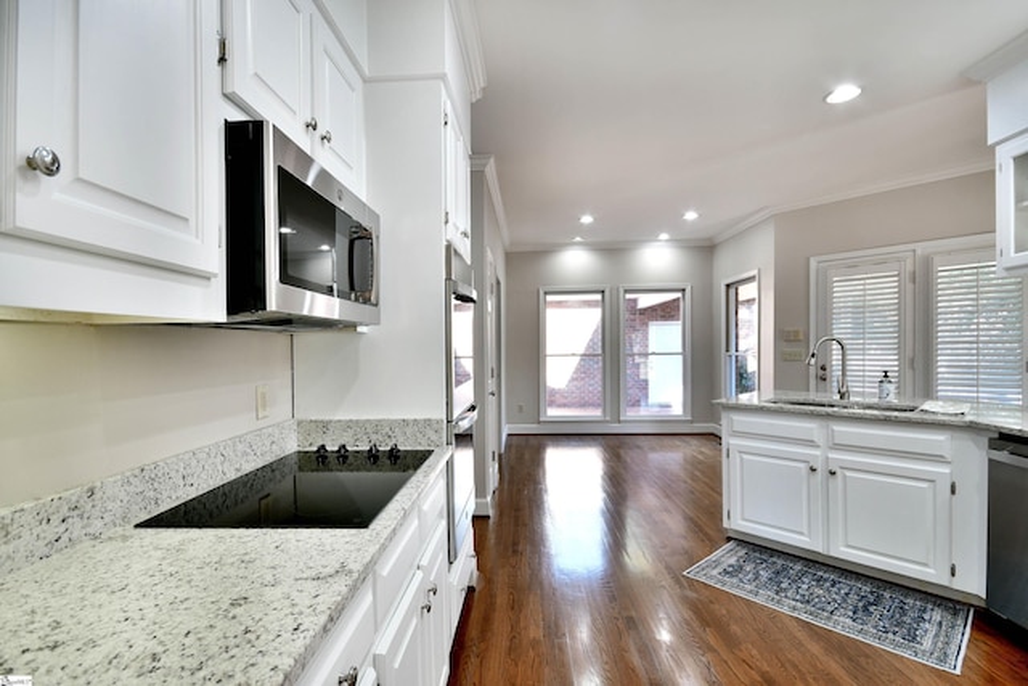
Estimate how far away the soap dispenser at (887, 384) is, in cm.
265.0
